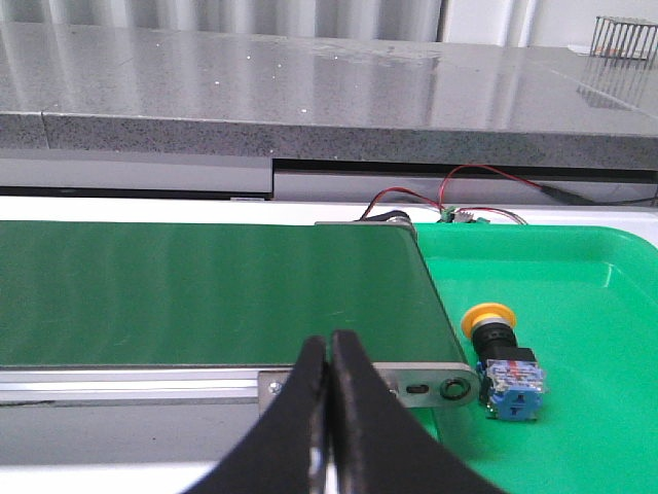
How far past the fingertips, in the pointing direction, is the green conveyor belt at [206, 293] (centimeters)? 17.3 cm
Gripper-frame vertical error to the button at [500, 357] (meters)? 0.113 m down
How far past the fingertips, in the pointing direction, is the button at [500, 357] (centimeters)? 17.5 cm
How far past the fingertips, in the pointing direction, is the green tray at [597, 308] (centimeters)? 27.5 cm
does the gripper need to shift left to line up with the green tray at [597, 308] no
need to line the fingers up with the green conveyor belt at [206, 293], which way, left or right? left
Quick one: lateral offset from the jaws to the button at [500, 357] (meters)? 0.105 m to the right
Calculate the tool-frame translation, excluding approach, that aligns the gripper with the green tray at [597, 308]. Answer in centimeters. 21.8 cm to the right, 13.2 cm down
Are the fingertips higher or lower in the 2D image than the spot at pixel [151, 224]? lower
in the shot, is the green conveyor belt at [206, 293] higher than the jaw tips yes
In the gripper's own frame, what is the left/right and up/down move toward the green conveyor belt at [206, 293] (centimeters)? 7.6 cm to the left, 6.8 cm down
